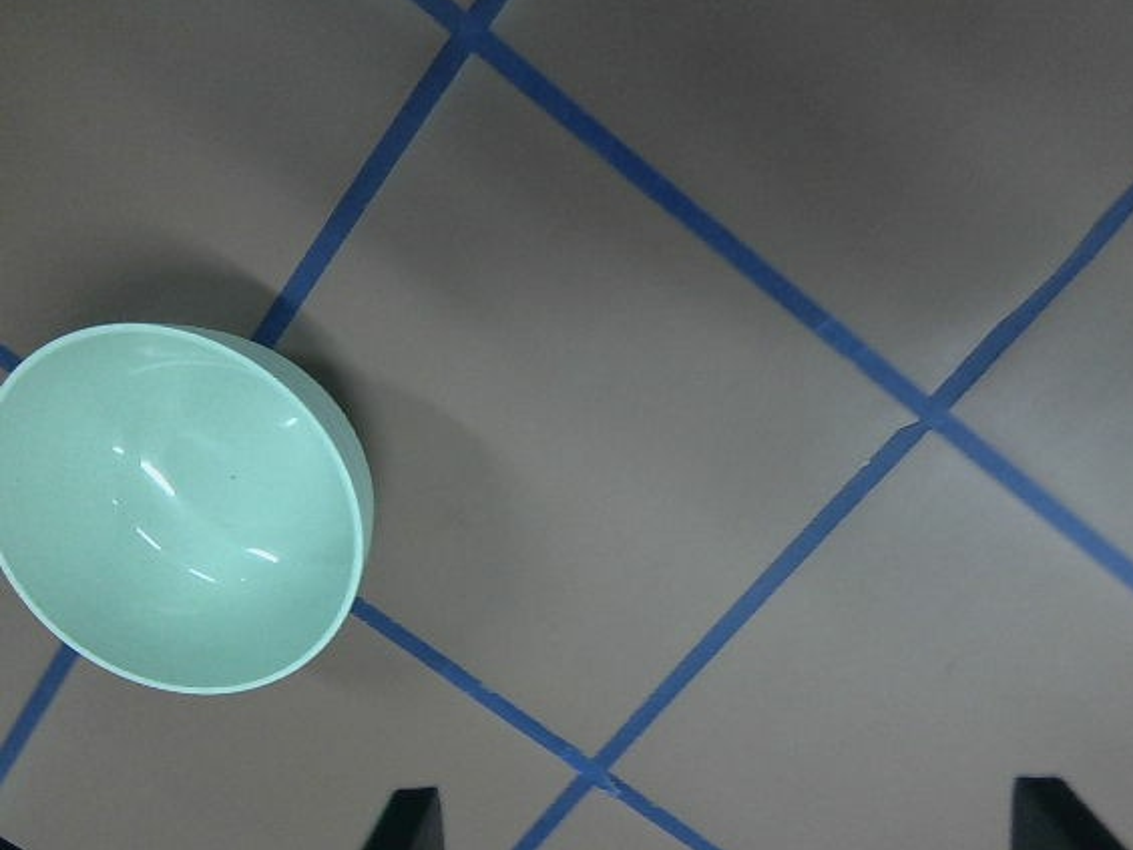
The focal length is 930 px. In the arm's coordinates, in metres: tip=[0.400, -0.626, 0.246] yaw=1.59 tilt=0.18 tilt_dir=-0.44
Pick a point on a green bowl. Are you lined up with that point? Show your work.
Green bowl: at (183, 507)
Spot straight below the gripper: (725, 451)
Gap right in the picture ≈ -0.235 m
Gap up in the picture ≈ -0.021 m
Picture right, in the arm's axes = (cos(yaw), sin(yaw)) = (cos(1.59), sin(1.59)) = (-0.019, 1.000)
Picture up, in the arm's axes = (-sin(yaw), cos(yaw)) = (-1.000, -0.019)
Move = gap right × picture right + gap up × picture up = -0.235 × (-0.019, 1.000) + (-0.021) × (-1.000, -0.019) = (0.025, -0.235) m
Target = tip + move = (0.400, -0.626) + (0.025, -0.235) = (0.425, -0.861) m
Distance to move = √(0.025² + (-0.235)²) = 0.236 m
Lined up (within 0.02 m)? 0.236 ≥ 0.02, so no
